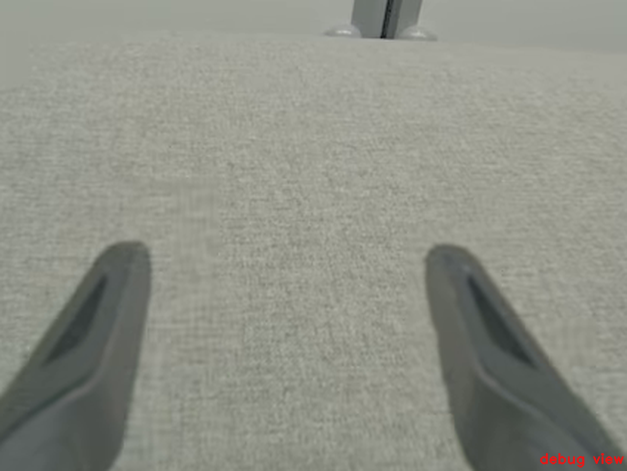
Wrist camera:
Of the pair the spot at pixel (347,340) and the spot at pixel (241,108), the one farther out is the spot at pixel (241,108).
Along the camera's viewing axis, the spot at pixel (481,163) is 10.3 inches out.
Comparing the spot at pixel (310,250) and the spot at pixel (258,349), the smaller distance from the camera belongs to the spot at pixel (258,349).
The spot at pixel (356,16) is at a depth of 25.8 inches.
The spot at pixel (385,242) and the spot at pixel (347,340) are 1.6 inches apart.
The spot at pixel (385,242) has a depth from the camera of 8.7 inches.
